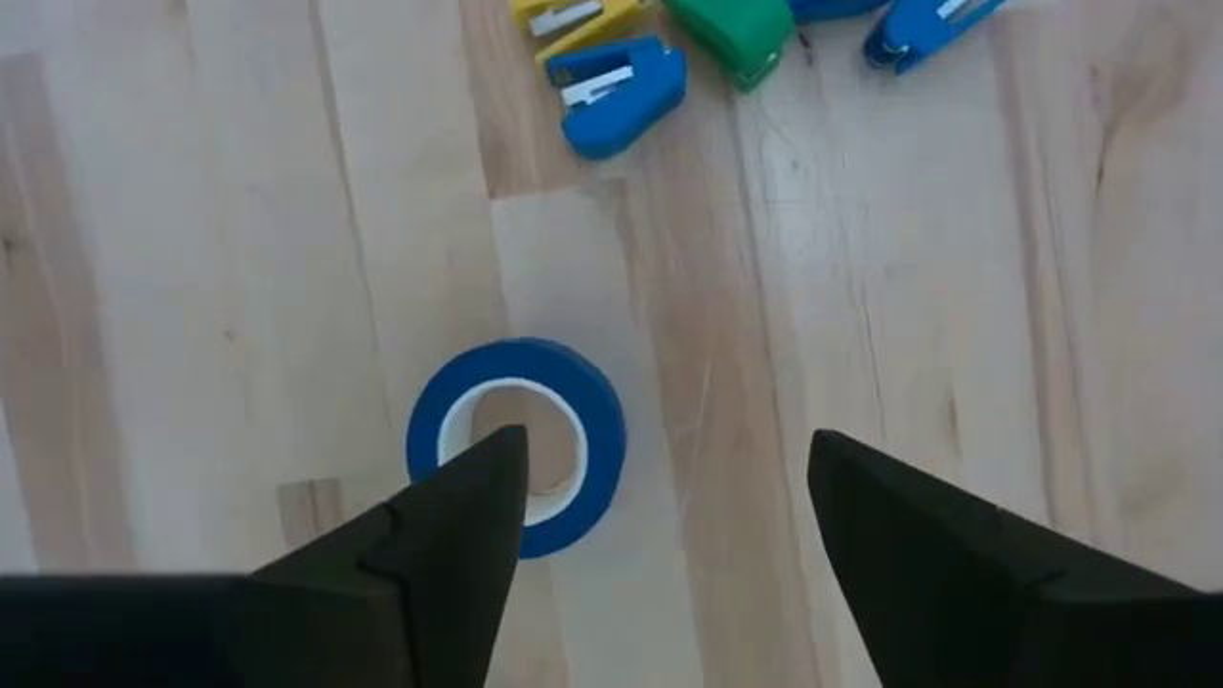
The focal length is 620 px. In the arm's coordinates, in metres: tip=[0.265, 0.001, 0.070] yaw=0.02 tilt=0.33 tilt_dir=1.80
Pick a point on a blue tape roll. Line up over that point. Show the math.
Blue tape roll: pixel (600, 432)
Going straight down, the gripper lands at: (665, 396)
Error right in the picture: about -0.017 m
Error up in the picture: about -0.007 m
Picture right, in the arm's axes = (cos(yaw), sin(yaw)) = (cos(0.02), sin(0.02)) = (1.000, 0.020)
Picture up, in the arm's axes = (-sin(yaw), cos(yaw)) = (-0.020, 1.000)
Move = error right * picture right + error up * picture up = -0.017 * (1.000, 0.020) + (-0.007) * (-0.020, 1.000) = (-0.017, -0.007) m
Target = tip + move = (0.265, 0.001) + (-0.017, -0.007) = (0.248, -0.006) m
Length of the move = sqrt((-0.017)^2 + (-0.007)^2) = 0.018 m
Lined up to begin with (within 0.02 m)? 0.018 < 0.02, so yes
